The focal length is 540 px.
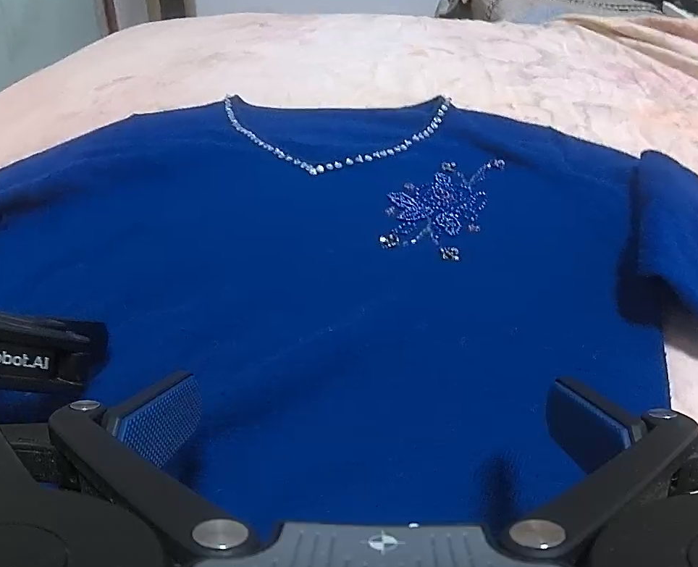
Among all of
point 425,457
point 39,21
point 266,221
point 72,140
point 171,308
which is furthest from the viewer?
point 39,21

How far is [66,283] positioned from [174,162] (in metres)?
0.13

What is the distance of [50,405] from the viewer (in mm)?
209

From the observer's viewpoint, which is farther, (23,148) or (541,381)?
(23,148)

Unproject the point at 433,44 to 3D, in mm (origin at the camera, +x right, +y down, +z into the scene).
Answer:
(99, -287, 600)

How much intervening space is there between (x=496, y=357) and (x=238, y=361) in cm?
11.1

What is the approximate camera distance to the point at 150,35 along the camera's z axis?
0.74m

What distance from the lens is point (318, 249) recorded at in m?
0.29

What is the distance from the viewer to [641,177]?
0.30 m

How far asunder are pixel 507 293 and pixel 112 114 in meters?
0.42

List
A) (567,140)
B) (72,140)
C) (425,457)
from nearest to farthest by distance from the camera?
1. (425,457)
2. (567,140)
3. (72,140)

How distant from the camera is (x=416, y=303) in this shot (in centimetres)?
25.3

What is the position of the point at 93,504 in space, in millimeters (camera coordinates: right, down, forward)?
(-33, 29, 60)

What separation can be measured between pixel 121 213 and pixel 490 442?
26.5cm

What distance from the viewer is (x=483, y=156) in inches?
14.46

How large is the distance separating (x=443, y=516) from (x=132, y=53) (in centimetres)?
71.7

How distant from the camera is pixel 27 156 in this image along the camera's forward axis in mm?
427

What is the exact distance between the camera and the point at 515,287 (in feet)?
0.84

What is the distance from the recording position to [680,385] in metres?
0.20

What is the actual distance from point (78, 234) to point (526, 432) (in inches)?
11.14

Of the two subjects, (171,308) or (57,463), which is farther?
(171,308)

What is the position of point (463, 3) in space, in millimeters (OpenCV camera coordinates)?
(292, -726, 1244)

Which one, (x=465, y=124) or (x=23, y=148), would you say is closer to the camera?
(x=465, y=124)
